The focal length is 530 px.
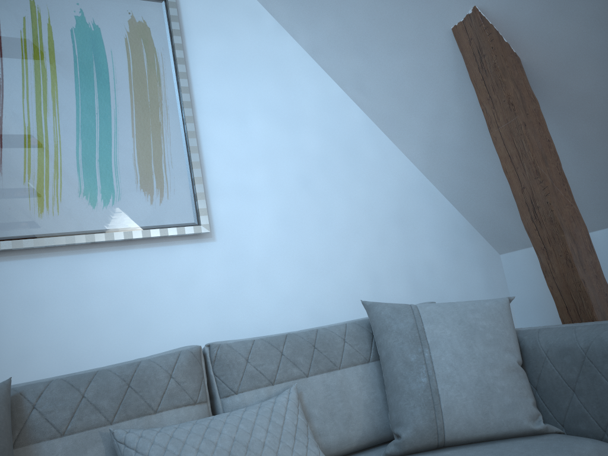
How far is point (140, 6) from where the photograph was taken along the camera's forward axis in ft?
7.91

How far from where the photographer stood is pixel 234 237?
238cm

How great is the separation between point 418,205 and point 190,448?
197cm

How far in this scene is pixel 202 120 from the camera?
2449 mm

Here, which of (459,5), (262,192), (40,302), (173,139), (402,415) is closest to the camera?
(402,415)

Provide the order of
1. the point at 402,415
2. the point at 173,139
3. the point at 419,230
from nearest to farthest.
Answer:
the point at 402,415 → the point at 173,139 → the point at 419,230

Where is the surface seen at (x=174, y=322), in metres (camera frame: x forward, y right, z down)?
(2.18, -0.53, 0.39)

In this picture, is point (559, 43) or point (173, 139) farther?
point (173, 139)

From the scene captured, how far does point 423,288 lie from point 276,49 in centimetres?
147

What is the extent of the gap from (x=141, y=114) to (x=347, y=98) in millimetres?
1121

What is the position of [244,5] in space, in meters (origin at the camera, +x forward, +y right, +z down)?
(2.70, -0.31, -1.15)

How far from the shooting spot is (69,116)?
2.15 meters

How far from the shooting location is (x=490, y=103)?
214 cm

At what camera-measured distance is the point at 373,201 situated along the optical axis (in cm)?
277

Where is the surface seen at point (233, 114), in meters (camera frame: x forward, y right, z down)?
(2.53, -0.34, -0.54)

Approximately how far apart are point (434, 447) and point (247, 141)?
5.21 ft

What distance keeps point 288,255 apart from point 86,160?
3.18 ft

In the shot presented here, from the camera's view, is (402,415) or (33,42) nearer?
(402,415)

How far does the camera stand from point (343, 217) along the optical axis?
2668 millimetres

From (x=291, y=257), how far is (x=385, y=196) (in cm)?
67

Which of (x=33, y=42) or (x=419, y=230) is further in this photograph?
(x=419, y=230)

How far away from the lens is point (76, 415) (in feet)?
4.47

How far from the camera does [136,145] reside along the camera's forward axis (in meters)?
2.25
